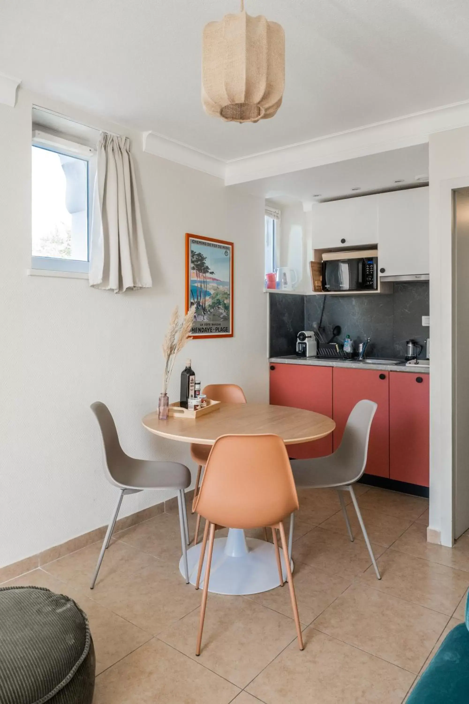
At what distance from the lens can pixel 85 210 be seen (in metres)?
2.96

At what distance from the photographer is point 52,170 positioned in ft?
9.27

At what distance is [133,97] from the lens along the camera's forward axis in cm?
267

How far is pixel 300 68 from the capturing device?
236 centimetres

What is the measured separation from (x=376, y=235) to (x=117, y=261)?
7.13 feet

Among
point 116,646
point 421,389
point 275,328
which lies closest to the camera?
point 116,646

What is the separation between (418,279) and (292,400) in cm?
144

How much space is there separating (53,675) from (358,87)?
112 inches

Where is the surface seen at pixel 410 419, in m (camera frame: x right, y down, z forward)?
(1.30, 0.50, 3.60)

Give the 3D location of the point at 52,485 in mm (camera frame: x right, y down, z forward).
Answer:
(-1007, 737, 2707)

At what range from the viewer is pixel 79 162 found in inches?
117

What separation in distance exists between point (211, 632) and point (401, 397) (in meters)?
2.23

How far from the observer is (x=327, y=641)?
6.56ft

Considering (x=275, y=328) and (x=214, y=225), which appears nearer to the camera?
(x=214, y=225)

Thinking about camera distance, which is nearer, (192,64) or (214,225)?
(192,64)

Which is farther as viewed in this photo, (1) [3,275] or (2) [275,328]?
(2) [275,328]

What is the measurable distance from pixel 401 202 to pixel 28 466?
10.5 ft

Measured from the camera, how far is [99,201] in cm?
283

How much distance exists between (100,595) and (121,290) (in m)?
1.66

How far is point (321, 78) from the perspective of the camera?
2.46m

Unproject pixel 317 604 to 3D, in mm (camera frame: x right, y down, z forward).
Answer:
(386, 1171, 2271)

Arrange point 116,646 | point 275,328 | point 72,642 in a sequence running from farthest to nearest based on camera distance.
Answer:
point 275,328, point 116,646, point 72,642

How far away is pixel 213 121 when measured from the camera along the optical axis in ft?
9.70
